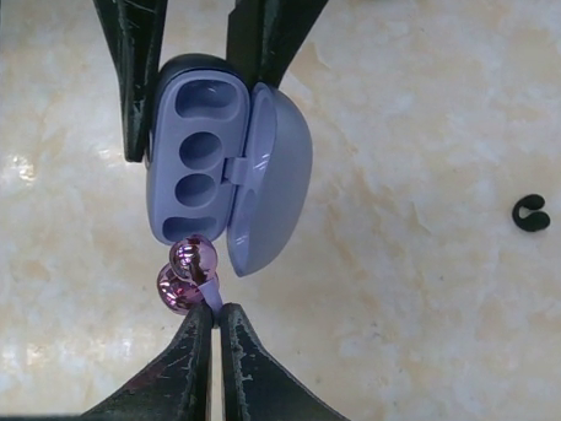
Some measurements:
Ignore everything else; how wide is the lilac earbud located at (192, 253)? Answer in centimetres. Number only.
1.2
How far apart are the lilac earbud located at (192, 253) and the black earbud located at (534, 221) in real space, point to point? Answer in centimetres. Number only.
32.1
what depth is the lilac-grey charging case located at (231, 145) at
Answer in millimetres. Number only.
159
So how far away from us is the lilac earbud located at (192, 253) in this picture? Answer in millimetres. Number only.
137
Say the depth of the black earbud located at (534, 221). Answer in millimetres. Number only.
369
